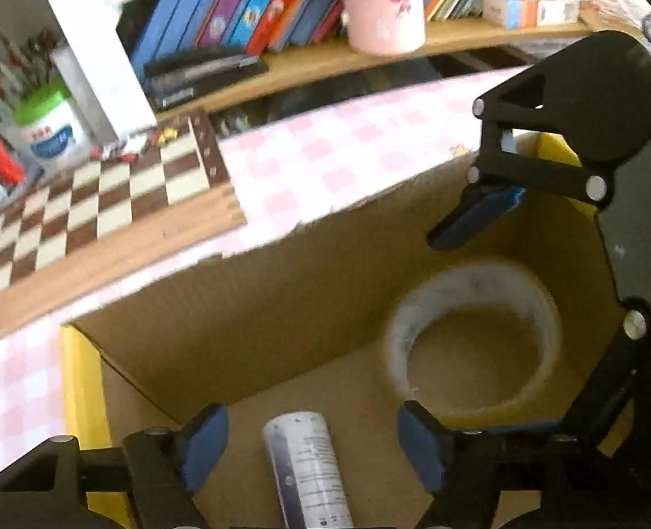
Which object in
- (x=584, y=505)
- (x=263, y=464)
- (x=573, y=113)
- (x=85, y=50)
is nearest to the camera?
(x=584, y=505)

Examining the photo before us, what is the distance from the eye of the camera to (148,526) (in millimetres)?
56

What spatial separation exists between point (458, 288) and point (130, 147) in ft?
1.011

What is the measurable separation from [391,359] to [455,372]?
1.54 inches

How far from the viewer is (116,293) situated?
30.7cm

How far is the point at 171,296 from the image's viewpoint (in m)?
0.163

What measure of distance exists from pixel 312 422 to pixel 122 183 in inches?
9.97

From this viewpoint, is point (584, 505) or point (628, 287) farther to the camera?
point (628, 287)

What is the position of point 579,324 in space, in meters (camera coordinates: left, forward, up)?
(-0.136, 0.201, -0.029)

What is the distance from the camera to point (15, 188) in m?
0.437

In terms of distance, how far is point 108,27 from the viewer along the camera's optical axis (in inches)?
12.04

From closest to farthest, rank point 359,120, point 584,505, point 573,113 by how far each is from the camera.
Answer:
point 584,505, point 573,113, point 359,120

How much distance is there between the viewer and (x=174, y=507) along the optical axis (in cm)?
6.3

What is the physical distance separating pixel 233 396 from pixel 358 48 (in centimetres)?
37.2

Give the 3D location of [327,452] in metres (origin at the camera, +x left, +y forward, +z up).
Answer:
(-0.001, 0.187, -0.087)

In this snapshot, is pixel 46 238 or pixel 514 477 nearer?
pixel 514 477

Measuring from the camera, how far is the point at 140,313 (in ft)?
0.531

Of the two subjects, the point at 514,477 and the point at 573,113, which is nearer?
the point at 514,477

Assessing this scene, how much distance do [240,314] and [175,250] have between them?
158 mm

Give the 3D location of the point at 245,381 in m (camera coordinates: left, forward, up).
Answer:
(0.043, 0.225, -0.063)

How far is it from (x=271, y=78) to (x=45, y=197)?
256mm

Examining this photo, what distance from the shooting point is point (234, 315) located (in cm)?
18.4

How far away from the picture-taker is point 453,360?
0.235 meters
